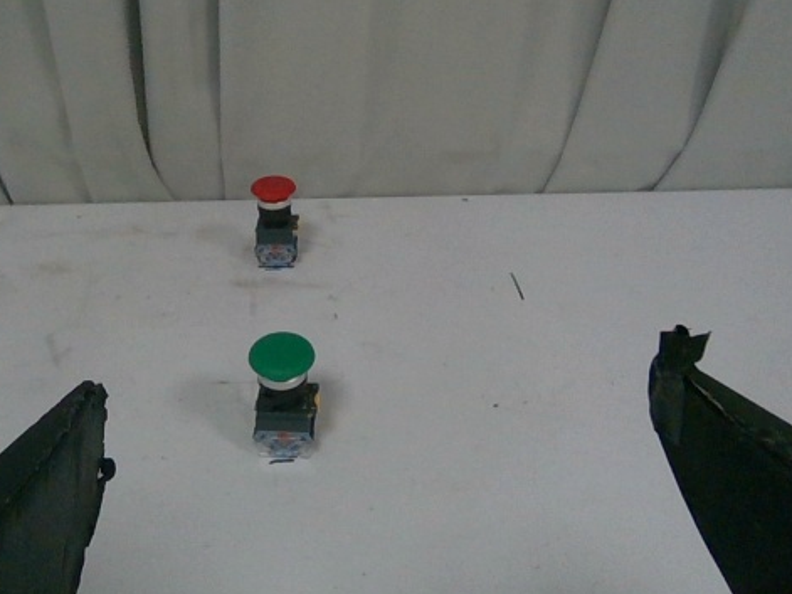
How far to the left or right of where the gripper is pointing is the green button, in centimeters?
Left by 1.8 cm.
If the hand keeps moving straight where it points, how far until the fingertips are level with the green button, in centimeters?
22.2 cm.
